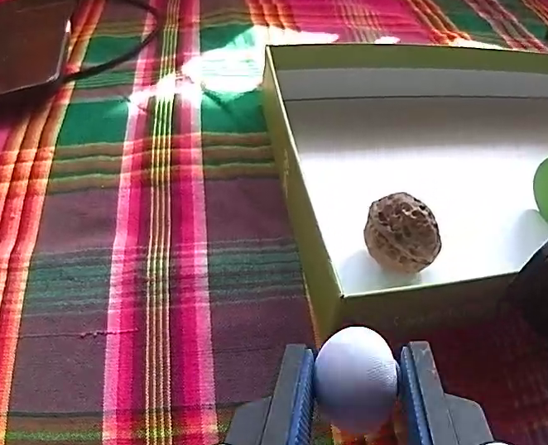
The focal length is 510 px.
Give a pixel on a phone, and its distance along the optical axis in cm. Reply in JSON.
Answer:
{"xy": [12, 60], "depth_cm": 27.2}

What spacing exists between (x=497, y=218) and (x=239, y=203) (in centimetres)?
11.6

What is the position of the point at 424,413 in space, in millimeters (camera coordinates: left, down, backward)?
(-27, 36, -87)

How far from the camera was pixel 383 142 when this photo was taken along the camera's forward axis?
247 mm

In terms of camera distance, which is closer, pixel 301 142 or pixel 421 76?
pixel 301 142

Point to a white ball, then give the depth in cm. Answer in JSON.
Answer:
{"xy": [357, 387], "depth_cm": 10.6}

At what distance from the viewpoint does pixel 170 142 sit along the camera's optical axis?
9.47 inches

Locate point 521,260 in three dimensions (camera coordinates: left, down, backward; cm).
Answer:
(-10.7, 1.6, -20.2)

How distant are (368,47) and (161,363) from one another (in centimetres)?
18.0

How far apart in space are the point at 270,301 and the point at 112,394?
0.07m

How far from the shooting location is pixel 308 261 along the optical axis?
186 millimetres

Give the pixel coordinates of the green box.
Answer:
(297, 197)

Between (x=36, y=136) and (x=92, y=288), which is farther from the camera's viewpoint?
(x=36, y=136)

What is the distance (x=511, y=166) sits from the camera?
0.792 feet

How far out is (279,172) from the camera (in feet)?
0.73

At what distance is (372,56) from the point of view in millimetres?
251

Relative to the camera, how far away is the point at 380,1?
37.1 centimetres

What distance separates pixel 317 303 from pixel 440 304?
1.67 inches

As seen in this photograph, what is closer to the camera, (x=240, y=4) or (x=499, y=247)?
(x=499, y=247)

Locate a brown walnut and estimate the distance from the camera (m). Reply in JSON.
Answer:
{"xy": [402, 234], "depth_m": 0.178}

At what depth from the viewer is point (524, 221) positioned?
217mm
